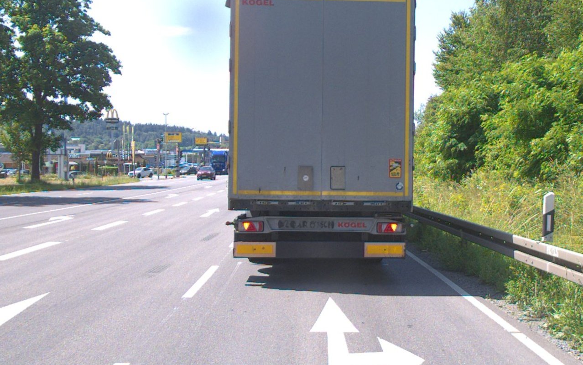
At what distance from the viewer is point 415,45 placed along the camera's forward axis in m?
9.98

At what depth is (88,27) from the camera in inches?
2262

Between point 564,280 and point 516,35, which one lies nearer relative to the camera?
point 564,280

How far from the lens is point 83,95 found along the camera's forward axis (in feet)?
191

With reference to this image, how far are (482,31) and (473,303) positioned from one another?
32751mm

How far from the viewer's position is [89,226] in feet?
63.9

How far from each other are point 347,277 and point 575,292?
12.6 feet

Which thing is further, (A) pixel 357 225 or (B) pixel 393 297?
(A) pixel 357 225

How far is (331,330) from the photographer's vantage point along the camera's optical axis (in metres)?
7.12

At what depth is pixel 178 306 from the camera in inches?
336

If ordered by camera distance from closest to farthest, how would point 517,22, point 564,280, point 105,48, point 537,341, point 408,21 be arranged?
point 537,341, point 564,280, point 408,21, point 517,22, point 105,48

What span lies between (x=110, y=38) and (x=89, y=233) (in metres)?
42.8

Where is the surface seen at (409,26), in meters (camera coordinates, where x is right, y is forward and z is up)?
(1.62, 10.02, 2.04)

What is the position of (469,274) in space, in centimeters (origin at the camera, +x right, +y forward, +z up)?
(280, 1143, -137)

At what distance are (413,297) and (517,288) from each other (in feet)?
4.29

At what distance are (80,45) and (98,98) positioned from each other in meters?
4.09

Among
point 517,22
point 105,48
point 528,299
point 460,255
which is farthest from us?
point 105,48

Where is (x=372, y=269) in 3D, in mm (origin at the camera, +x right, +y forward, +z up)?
(1310, 11869, -1344)

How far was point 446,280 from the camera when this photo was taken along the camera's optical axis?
10.7m

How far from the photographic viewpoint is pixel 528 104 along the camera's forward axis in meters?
22.3

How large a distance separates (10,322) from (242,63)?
4.32 meters

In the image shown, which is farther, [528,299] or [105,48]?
[105,48]

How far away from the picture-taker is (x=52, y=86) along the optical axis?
59.1m
